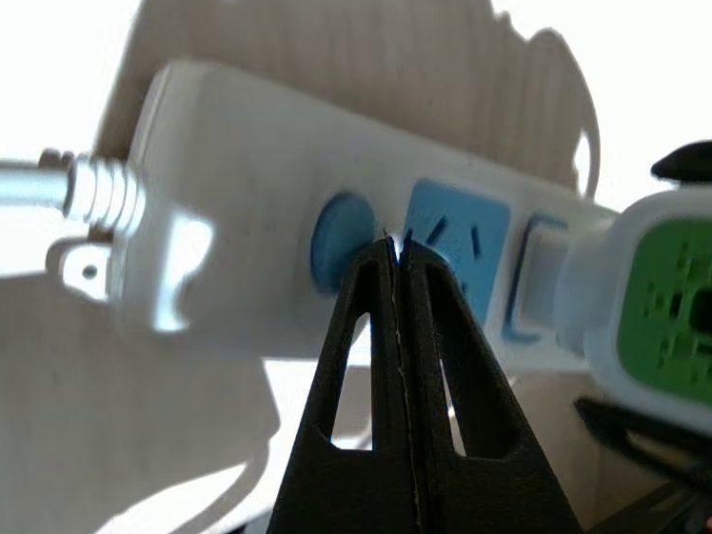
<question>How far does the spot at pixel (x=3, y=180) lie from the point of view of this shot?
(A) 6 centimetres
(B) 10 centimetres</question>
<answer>B</answer>
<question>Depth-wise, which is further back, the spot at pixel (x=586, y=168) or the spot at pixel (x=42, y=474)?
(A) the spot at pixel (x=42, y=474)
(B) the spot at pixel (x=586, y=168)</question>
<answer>B</answer>
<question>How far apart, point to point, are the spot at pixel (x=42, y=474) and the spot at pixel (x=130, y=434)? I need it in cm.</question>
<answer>2 centimetres</answer>
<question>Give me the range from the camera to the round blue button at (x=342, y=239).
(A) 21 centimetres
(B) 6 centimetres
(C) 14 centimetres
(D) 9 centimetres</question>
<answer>C</answer>
